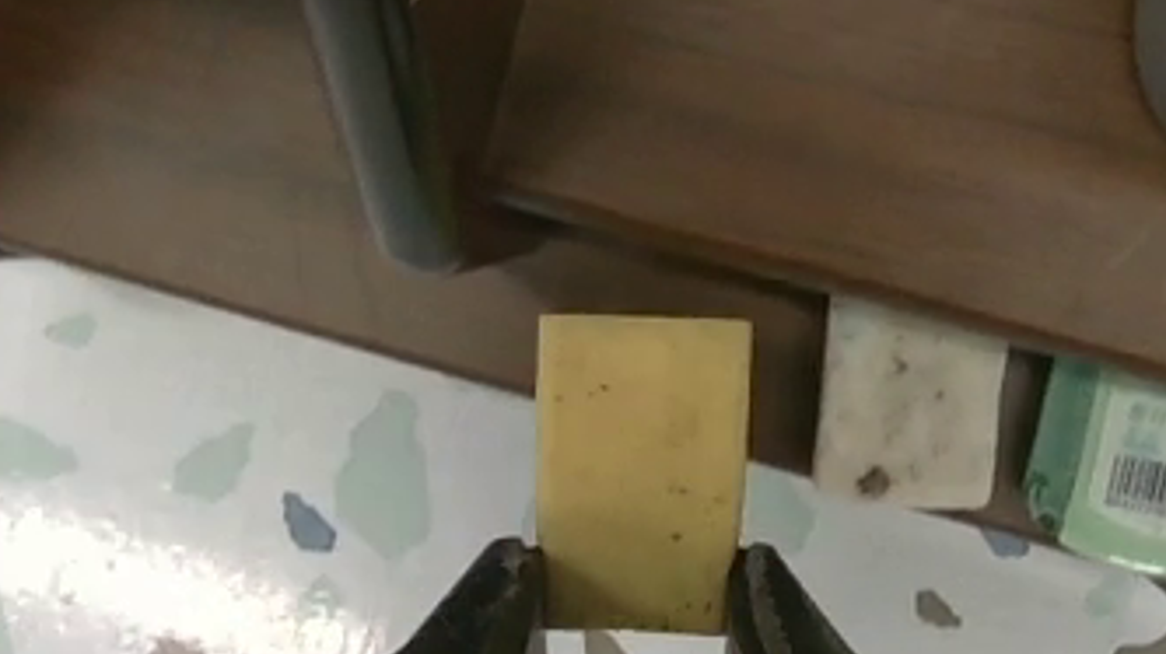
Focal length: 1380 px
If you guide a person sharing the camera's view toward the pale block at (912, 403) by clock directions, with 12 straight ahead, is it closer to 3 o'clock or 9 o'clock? 3 o'clock
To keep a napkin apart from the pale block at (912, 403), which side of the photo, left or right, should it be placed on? left
